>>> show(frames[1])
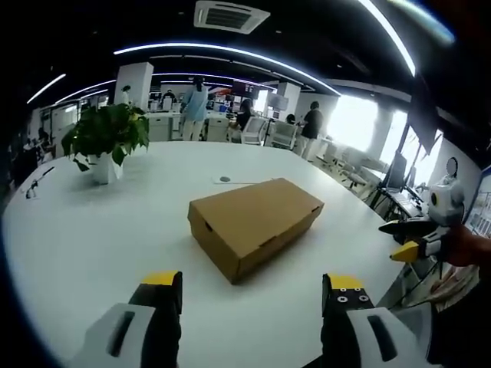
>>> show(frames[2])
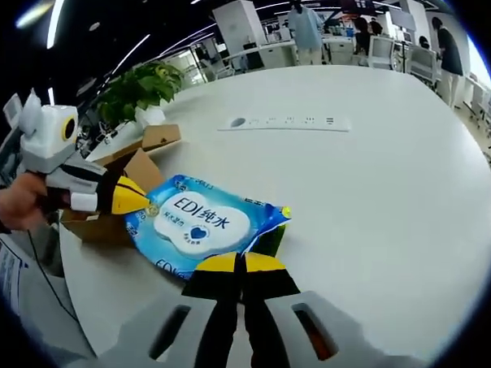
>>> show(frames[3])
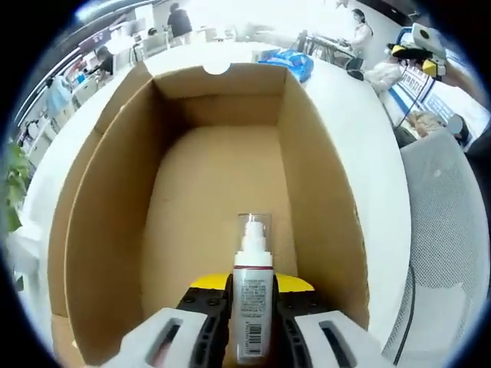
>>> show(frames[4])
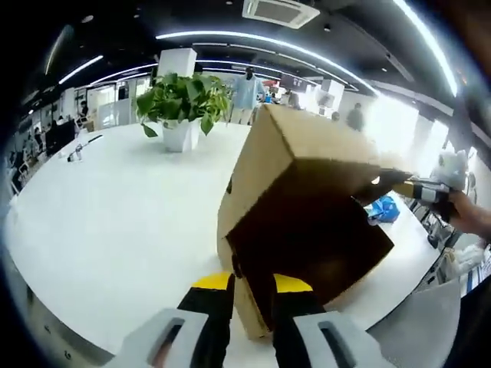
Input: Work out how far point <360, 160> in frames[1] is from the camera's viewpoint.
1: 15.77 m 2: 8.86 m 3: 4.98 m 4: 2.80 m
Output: 4
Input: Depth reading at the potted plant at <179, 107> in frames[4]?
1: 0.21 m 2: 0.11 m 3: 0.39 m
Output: 3
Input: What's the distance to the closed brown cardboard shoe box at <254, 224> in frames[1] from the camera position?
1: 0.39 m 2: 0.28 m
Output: 2
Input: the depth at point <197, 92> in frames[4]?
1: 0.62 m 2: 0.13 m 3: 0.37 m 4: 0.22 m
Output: 3
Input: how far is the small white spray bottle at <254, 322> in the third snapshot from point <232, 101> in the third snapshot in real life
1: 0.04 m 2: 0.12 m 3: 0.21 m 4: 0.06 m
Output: 3
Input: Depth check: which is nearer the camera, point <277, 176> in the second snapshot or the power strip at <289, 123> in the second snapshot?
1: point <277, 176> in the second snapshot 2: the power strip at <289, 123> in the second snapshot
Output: 1
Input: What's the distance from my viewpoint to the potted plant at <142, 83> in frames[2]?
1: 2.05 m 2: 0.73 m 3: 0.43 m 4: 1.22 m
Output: 3
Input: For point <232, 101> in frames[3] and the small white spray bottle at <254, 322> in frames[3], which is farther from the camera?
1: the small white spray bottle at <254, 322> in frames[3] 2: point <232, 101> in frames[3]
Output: 2
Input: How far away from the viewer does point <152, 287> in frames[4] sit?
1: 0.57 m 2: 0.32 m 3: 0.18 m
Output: 3
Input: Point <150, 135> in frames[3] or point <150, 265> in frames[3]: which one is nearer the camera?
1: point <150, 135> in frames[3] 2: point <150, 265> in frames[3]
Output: 2
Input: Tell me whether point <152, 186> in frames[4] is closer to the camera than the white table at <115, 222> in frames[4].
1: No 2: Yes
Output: 1
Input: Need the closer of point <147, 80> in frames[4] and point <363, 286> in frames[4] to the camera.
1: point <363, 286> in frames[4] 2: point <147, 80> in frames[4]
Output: 1
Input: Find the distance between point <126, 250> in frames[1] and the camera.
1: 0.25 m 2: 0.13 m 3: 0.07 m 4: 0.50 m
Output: 1
